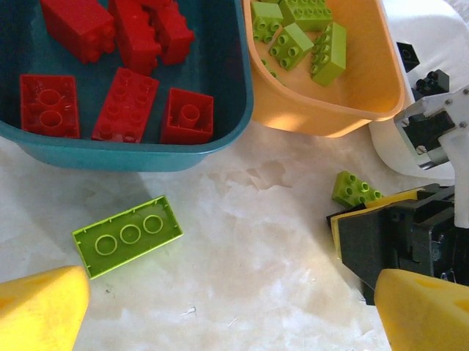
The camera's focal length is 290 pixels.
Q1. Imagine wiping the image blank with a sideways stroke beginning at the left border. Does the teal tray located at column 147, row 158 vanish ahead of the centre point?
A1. Yes.

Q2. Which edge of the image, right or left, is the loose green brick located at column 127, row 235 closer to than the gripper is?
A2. Left.

